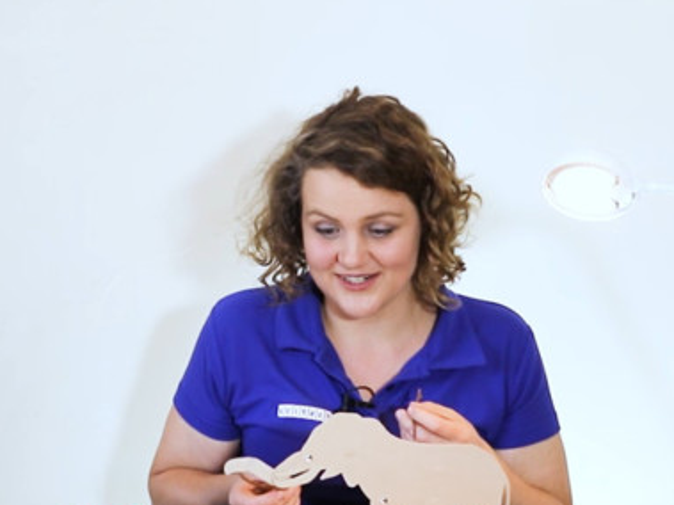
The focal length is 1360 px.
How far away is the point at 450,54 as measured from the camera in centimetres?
281

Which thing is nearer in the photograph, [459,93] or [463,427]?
[463,427]

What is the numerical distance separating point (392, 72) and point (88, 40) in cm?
65

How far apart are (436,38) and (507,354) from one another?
36.0 inches

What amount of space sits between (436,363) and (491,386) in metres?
0.10

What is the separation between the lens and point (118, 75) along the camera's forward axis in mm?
2905

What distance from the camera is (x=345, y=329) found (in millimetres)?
2113

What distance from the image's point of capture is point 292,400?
206 cm

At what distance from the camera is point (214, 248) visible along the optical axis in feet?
9.53

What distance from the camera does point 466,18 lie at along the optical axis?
2.80m

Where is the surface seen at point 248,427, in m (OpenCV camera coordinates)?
(-0.14, 0.27, 2.09)

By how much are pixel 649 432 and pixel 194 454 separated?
111 centimetres

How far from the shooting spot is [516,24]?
278 cm

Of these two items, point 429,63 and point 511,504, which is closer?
point 511,504

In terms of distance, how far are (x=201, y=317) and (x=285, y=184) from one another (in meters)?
0.86

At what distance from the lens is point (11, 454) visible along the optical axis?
2982 mm

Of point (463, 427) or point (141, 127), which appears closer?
point (463, 427)

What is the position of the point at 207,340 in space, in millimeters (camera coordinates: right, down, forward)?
(-205, 139, 2151)

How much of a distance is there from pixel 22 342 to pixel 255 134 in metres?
0.68

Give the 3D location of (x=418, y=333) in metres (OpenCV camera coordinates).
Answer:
(0.13, 0.13, 2.12)

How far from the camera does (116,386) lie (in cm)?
294
